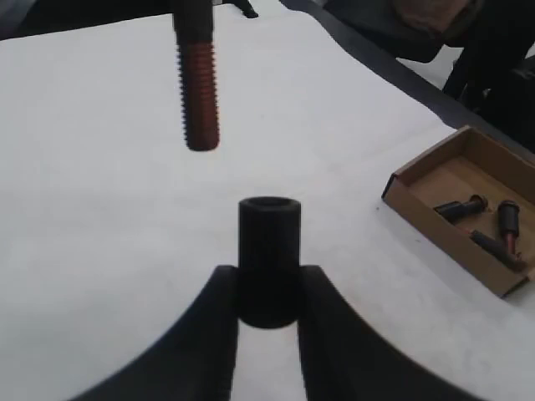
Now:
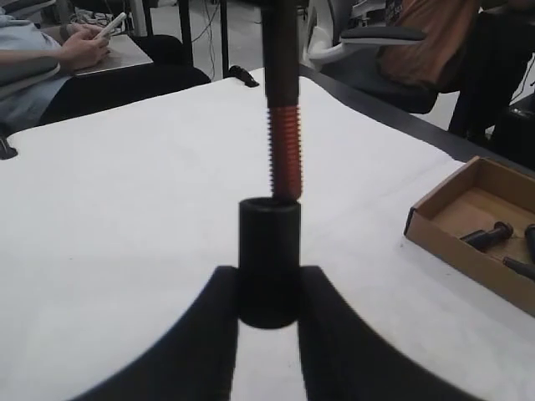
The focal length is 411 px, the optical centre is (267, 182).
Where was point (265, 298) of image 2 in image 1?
moved
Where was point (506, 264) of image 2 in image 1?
[473, 239]
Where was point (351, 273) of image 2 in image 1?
[324, 231]
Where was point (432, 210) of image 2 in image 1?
[413, 175]
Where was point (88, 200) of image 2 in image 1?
[66, 126]
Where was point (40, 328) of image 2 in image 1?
[12, 255]
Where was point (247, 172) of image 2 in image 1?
[234, 115]
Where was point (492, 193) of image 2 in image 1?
[475, 164]
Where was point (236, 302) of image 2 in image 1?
on the gripper
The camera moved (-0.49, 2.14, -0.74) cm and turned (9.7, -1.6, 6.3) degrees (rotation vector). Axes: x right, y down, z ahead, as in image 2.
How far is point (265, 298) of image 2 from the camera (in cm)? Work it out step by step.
Same point in image 1: it moved, so can't triangulate
Depth by eye: about 11.1 cm
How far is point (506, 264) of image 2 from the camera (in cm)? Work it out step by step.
Same point in image 1: (473, 239)
Lens distortion: small
Without the rotation = (473, 239) rotated by (-9.7, 1.6, -6.3) degrees = (504, 288)
Parallax in y = 288 - 264 = 24 px
Pixels from centre = 288 - 182 = 106 px
Depth = (focal length * move down - pixels from centre * move ahead) / parallax = (411 * 2.14 - 106 * (-0.74)) / 24 = (879.54 - (-78.44)) / 24 = 957.98 / 24 = 39.9 cm
